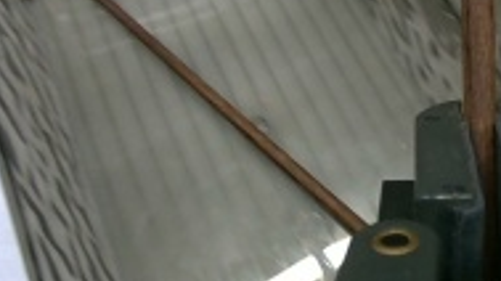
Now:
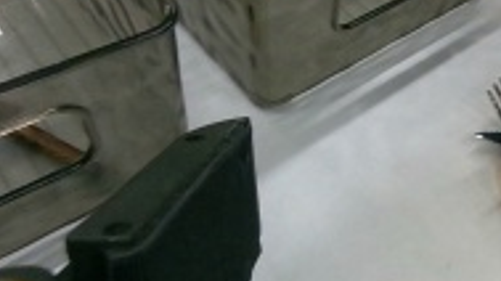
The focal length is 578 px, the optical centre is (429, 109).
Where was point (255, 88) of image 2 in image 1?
out of view
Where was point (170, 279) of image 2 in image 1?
on the gripper
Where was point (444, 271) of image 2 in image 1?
out of view
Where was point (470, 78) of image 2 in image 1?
out of view
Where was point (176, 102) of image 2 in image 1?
out of view
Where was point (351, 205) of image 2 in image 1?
out of view
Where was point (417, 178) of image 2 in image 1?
out of view
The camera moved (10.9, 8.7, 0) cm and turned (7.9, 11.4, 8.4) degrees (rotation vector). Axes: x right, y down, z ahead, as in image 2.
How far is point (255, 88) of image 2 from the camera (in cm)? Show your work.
Same point in image 1: out of view, so can't triangulate
Estimated depth ≈ 24.4 cm
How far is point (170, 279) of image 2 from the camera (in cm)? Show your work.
Same point in image 1: it moves with the camera, so can't triangulate
Estimated depth ≈ 6.9 cm
